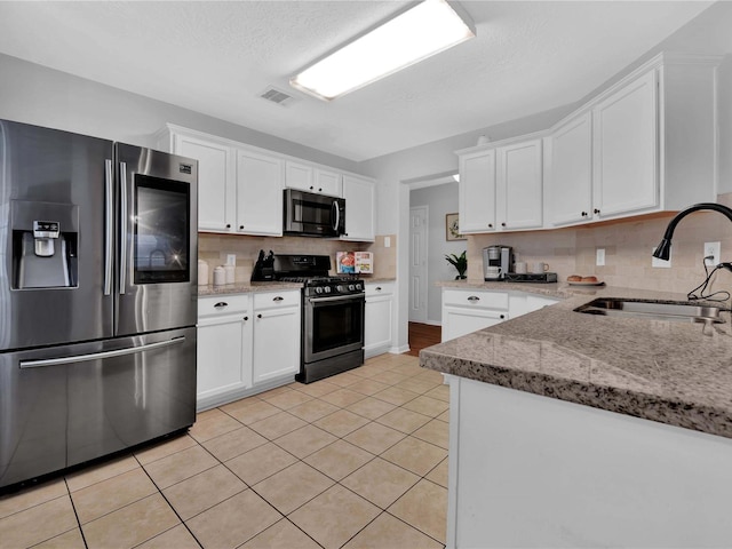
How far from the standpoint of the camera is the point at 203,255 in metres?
3.11

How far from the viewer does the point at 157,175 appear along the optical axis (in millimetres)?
2100

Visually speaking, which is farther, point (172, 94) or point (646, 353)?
point (172, 94)

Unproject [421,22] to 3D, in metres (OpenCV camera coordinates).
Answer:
(0.30, -1.34, 1.87)

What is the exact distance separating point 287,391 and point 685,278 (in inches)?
112

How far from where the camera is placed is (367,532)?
56.7 inches

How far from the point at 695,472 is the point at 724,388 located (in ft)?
0.40

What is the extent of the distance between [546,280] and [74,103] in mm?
3821

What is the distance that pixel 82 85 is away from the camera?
2.51m

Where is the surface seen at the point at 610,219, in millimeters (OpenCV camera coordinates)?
(1592, -362, 2289)

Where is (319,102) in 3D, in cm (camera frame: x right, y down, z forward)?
(-38, -142, 290)

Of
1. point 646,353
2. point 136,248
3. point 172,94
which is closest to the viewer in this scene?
point 646,353

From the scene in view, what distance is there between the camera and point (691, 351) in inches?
26.6

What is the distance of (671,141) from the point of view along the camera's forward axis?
1.91 metres

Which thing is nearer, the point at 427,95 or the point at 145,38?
the point at 145,38

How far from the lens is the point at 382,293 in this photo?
4043 millimetres

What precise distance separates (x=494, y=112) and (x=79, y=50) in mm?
3072

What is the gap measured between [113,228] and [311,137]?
231 cm

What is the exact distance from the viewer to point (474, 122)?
10.9ft

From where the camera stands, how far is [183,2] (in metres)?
1.82

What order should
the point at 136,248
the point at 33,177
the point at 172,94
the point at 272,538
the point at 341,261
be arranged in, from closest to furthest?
1. the point at 272,538
2. the point at 33,177
3. the point at 136,248
4. the point at 172,94
5. the point at 341,261

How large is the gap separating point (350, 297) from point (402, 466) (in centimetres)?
184
